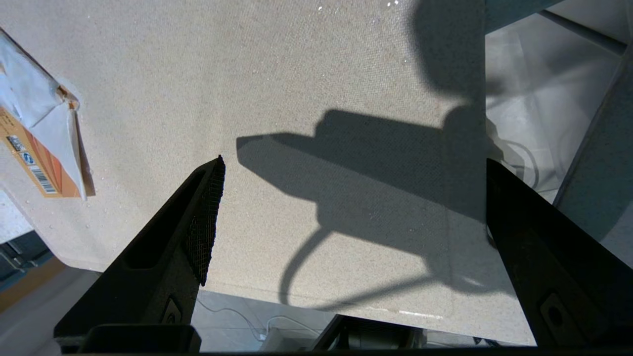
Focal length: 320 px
In this image, the depth of pixel [53, 285] is roughly 1.97 m.
Of the pair pixel [36, 286] and pixel [512, 117], the one farther out is pixel [36, 286].
The straight-line distance between pixel [53, 285] and pixel [519, 164] is 2.55 m.
Pixel [282, 337] sits 1.85 m from the camera.
The estimated depth of pixel [251, 315] from the camera is 1.90 m.
The distance between the camera and pixel [519, 164] comes out to 0.89 m.
The distance between the lens and pixel [262, 341] is 1.96 m.
